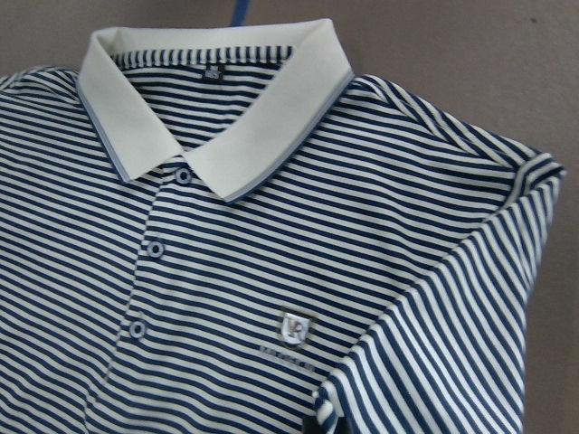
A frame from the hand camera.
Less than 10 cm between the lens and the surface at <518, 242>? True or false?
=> false
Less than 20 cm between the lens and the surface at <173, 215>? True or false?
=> false
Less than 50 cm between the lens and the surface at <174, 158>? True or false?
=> true
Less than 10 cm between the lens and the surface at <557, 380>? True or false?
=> false
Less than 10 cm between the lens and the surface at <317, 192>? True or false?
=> false
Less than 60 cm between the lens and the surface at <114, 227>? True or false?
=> true
